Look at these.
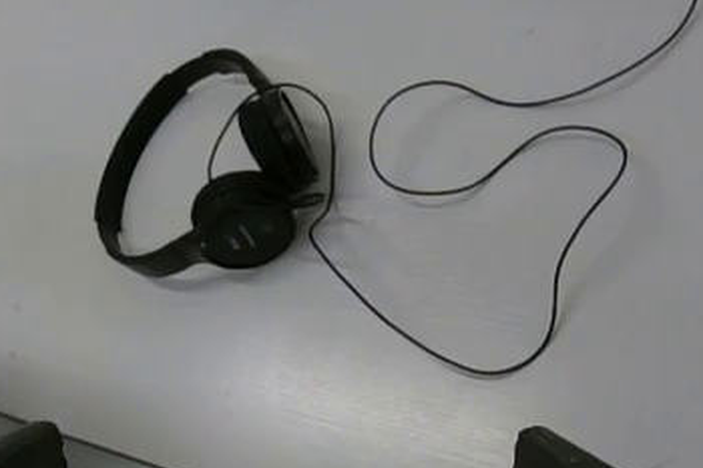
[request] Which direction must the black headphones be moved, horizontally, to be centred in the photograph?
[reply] right
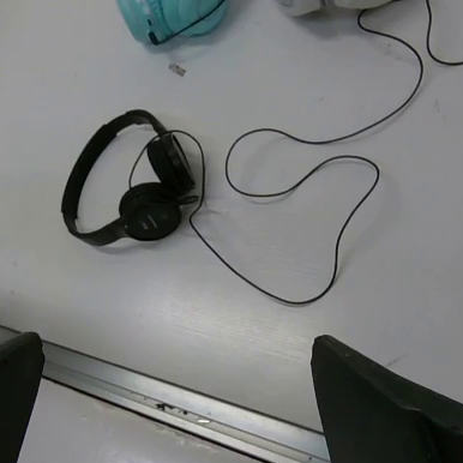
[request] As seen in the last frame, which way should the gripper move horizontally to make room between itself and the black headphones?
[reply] right
